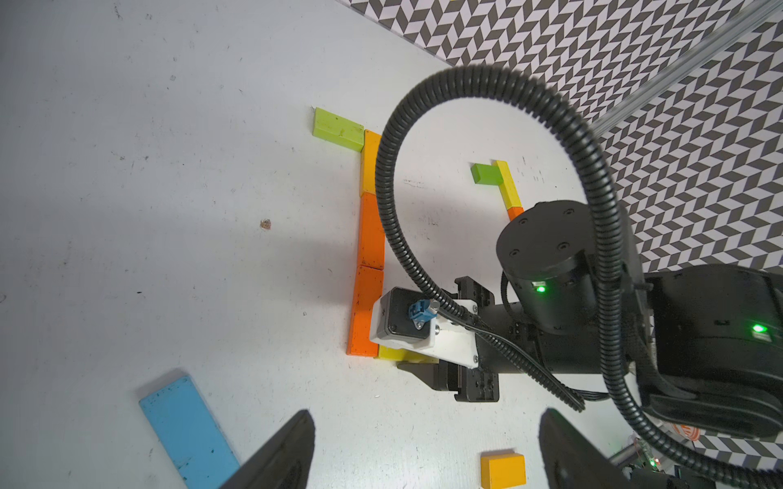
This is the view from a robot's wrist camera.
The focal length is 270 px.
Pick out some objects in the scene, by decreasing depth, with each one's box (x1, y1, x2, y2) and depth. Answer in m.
1. green block: [471, 164, 503, 186]; 0.471 m
2. green block: [313, 108, 364, 152]; 0.333 m
3. orange block: [358, 192, 385, 270]; 0.320 m
4. blue block: [139, 376, 239, 489]; 0.202 m

